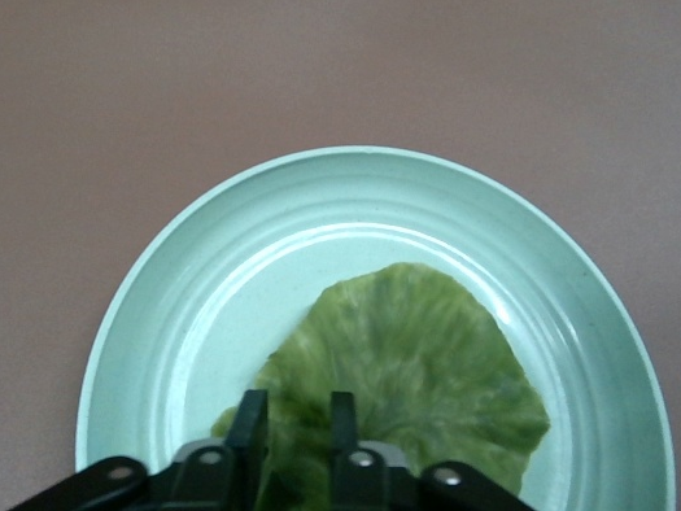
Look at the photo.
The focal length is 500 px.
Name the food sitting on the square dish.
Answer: The dish is round; it holds a leafy green piece
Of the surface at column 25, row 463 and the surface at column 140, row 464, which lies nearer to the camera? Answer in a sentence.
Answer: Of the surface at column 140, row 464 and the surface at column 25, row 463, the one nearer the lens is the surface at column 140, row 464.
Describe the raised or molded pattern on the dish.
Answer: Concentric circular rings
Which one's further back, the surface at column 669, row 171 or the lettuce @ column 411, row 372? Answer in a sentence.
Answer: Measured from the camera, the farther of the surface at column 669, row 171 and the lettuce @ column 411, row 372 is the surface at column 669, row 171.
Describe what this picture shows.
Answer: A black two-fingered gripper is positioned over a green, lettuce-like leaf on a round pale green plate, which rests on a plain brownish surface.
